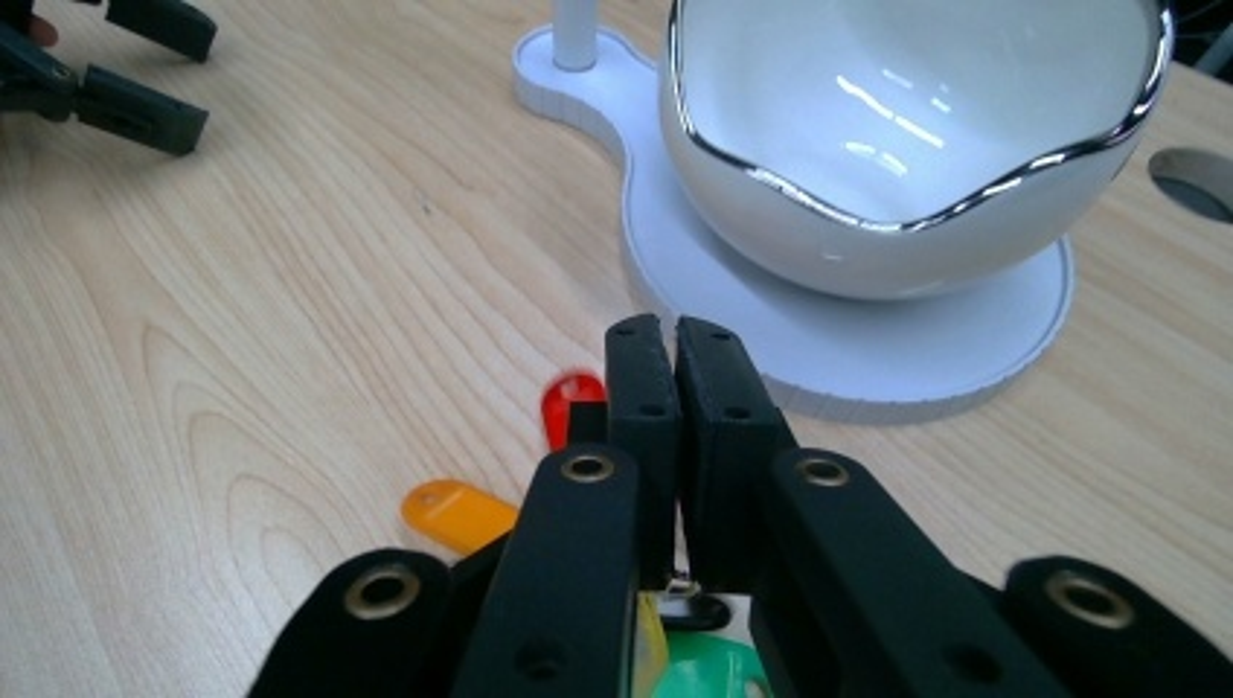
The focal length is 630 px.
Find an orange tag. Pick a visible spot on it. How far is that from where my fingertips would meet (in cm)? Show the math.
Where the fingertips would meet: pixel (664, 397), depth ~ 11.2 cm
Orange tag: pixel (452, 513), depth ~ 18.3 cm
Ahead = object depth - fingertip depth = 18.3 - 11.2 = 7.1 cm
Right of the fingertips ~ -5.6 cm
Down from the fingertips ~ 3.9 cm
Distance = sqrt(ahead**2 + right**2 + down**2) = sqrt(7.1**2 + (-5.6)**2 + 3.9**2) = 9.8 cm
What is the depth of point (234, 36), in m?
0.324
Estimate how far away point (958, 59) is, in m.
0.229
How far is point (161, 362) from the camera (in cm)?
21.5
